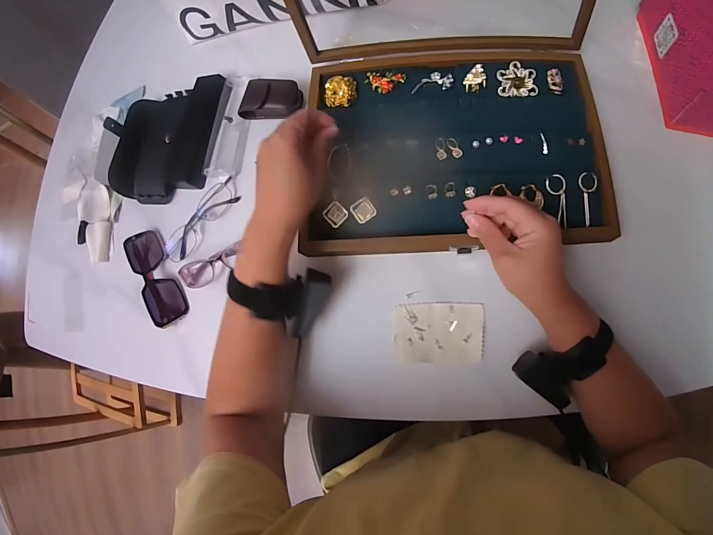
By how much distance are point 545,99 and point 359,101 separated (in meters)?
0.231

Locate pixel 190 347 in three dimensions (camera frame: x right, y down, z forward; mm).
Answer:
(-219, 107, 470)

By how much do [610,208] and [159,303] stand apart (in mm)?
577

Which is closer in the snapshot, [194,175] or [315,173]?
[315,173]

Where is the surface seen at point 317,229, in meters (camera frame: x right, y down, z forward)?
(-0.044, -0.042, 0.435)

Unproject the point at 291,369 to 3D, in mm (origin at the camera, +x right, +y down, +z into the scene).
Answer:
(-72, 110, 409)

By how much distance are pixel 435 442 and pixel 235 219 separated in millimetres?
372

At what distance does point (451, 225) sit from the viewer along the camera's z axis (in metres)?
0.401

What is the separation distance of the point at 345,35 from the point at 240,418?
0.489 meters

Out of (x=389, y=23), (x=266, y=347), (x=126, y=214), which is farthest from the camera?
(x=126, y=214)

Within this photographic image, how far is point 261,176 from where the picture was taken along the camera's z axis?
35.2 centimetres

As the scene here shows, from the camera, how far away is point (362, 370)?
415 mm

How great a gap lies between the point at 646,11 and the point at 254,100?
58.1 centimetres

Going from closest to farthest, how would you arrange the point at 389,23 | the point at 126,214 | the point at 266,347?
the point at 266,347 → the point at 389,23 → the point at 126,214

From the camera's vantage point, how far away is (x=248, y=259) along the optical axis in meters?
0.348

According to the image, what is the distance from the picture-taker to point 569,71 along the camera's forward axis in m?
0.388

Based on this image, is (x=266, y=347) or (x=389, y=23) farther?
(x=389, y=23)

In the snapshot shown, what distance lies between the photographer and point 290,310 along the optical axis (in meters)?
0.383

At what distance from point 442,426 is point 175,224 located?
446 mm

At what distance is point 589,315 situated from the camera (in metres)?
0.309

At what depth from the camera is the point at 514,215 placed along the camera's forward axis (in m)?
0.315

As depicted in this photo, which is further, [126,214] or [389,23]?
[126,214]

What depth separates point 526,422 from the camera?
446 millimetres
